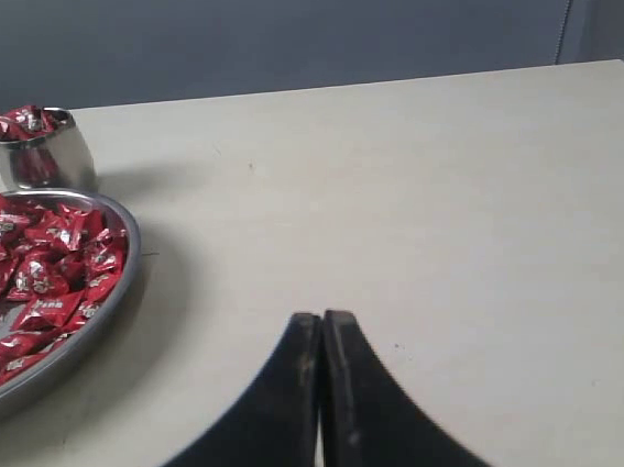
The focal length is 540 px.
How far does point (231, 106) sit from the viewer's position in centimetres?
64.2

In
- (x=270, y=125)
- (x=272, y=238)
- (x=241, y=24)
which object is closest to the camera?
(x=272, y=238)

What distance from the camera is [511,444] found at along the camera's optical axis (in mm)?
281

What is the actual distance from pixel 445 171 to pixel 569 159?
0.363 ft

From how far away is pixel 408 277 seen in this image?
1.256 ft

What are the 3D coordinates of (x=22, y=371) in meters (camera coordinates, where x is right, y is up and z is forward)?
(-0.165, -0.079, 0.321)

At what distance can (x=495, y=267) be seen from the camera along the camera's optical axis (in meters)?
0.382

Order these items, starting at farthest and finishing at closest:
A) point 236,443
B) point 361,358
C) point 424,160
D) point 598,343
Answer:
point 424,160 > point 598,343 > point 361,358 > point 236,443

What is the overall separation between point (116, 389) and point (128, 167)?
0.273m

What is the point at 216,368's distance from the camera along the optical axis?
0.338 metres

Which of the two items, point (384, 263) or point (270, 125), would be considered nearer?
point (384, 263)

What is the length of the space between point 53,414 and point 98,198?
174 mm

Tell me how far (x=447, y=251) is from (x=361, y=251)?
0.209 feet

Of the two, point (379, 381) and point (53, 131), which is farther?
point (53, 131)

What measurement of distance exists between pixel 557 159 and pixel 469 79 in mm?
196

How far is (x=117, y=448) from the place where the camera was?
11.94 inches

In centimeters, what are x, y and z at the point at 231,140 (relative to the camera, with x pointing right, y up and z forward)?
(-8.5, 10.0, 57.4)

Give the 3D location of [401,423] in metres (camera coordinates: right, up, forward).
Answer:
(0.012, -0.026, 0.075)

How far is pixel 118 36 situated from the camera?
0.854m

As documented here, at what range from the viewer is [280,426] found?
74 mm

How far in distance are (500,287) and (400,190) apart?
13.5 cm

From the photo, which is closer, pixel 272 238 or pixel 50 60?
pixel 272 238

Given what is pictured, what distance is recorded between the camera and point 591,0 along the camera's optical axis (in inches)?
34.75
